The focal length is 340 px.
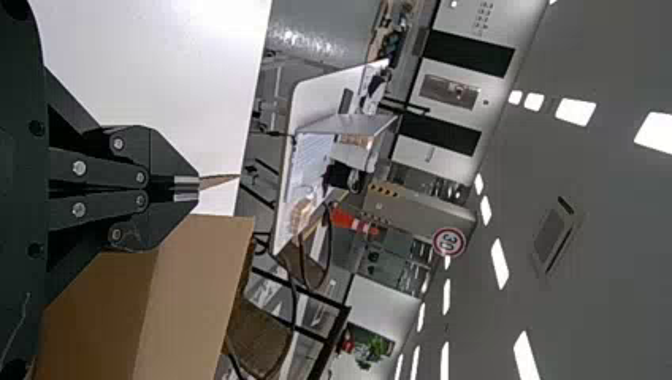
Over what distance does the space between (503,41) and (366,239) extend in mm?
6623

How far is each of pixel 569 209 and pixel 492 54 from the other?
668.1cm

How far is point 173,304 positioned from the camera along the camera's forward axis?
0.854ft

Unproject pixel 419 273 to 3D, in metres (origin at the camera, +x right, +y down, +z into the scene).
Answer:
(2.514, 2.568, 10.407)

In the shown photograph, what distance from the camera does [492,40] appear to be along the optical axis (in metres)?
8.907

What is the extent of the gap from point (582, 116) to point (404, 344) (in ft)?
28.496

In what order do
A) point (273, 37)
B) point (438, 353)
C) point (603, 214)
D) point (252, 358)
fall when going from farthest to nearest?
point (438, 353), point (603, 214), point (273, 37), point (252, 358)

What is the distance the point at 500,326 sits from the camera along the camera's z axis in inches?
175.60

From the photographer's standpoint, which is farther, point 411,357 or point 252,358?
point 411,357

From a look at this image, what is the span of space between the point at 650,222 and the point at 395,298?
28.497 ft

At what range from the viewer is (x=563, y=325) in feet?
10.112

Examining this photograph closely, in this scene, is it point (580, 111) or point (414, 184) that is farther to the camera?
point (414, 184)

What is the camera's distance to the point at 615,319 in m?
2.469

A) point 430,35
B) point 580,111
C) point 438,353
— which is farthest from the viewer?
point 430,35

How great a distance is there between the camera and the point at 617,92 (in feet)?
11.762

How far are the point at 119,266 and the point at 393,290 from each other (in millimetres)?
10917

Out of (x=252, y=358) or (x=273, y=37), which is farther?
(x=273, y=37)

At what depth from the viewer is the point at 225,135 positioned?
0.482m

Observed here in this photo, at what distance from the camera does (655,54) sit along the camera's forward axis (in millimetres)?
3164

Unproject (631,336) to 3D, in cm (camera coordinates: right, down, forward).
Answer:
(197.8, 99.3, 227.9)

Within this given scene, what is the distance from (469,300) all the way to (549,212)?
9.145ft

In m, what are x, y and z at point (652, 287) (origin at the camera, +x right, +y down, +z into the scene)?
(2.085, 0.653, 2.247)

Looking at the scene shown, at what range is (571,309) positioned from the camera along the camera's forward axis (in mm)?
3034
